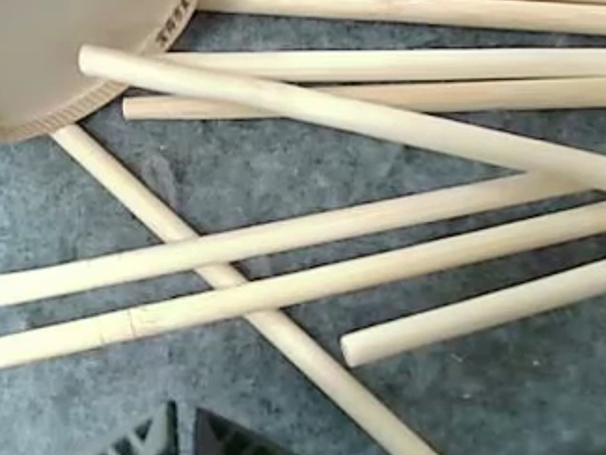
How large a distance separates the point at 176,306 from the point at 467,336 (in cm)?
5.5

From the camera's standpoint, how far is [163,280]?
16.3 centimetres

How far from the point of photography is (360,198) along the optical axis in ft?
0.555

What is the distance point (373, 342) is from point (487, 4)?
0.244ft

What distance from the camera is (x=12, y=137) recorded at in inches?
6.26

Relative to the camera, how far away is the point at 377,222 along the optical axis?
162 mm

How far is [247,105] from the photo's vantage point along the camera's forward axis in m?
0.156

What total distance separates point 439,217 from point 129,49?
6.8 cm

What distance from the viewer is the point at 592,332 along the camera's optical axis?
0.161 m

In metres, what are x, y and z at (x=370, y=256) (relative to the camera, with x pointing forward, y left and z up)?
(0.161, -0.013, -0.006)

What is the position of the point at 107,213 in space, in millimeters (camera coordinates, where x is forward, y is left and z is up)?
(168, 39, 3)

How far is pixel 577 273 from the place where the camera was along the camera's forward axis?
15.5 cm

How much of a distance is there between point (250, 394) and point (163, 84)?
59mm

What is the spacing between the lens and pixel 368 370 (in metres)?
0.157

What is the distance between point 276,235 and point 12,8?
61 millimetres

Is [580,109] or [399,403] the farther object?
[580,109]

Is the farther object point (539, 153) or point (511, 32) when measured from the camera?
point (511, 32)

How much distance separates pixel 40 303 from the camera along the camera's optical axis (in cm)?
16.1

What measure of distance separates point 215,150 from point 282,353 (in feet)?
0.146

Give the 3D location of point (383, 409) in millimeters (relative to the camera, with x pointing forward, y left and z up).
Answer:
(151, -14, -33)

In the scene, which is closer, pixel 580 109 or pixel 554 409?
pixel 554 409
